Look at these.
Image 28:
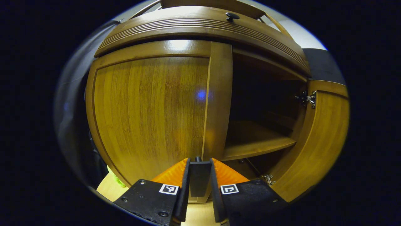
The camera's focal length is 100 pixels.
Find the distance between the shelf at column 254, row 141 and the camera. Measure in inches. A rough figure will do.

9 inches

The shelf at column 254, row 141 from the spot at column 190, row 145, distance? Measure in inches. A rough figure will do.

7 inches

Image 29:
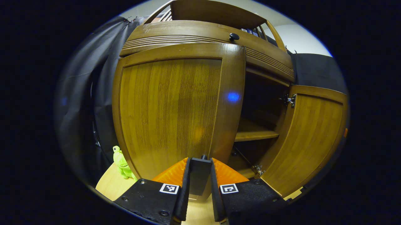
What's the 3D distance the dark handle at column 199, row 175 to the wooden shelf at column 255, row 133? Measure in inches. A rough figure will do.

10 inches

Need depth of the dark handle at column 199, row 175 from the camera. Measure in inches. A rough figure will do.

4 inches

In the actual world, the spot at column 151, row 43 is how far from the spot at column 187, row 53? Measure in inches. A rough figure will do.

5 inches

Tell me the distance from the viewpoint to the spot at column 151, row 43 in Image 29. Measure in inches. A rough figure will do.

6 inches

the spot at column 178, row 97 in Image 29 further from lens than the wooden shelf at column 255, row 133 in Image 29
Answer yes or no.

no

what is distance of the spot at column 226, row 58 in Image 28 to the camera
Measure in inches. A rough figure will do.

4 inches

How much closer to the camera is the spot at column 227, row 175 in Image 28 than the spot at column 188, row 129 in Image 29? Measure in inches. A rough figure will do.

2 inches

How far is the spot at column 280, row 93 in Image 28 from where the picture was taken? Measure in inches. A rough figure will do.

11 inches

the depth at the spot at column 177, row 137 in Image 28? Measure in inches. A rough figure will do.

5 inches

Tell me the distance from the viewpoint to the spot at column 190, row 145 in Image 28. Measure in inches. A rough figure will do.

5 inches

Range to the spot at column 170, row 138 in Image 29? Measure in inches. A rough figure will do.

6 inches

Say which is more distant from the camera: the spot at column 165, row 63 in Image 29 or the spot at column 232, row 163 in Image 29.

the spot at column 232, row 163 in Image 29

